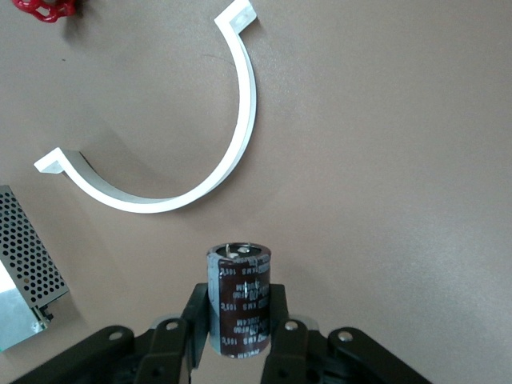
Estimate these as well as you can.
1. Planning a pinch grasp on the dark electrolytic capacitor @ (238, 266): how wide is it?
2.7 centimeters
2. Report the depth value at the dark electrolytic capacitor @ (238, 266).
13.4 centimeters
